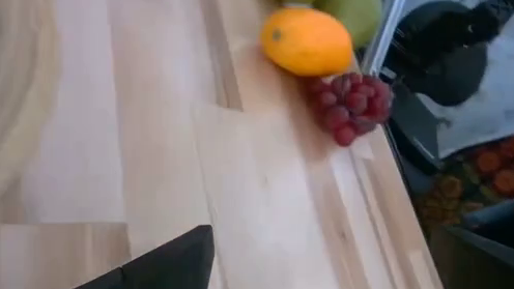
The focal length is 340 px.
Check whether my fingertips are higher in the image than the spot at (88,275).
Yes.
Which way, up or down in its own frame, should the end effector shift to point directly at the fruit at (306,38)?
The gripper should go up.
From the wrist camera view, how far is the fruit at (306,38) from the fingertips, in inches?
The fruit at (306,38) is 8.1 inches away.
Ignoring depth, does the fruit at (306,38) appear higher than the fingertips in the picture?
Yes.
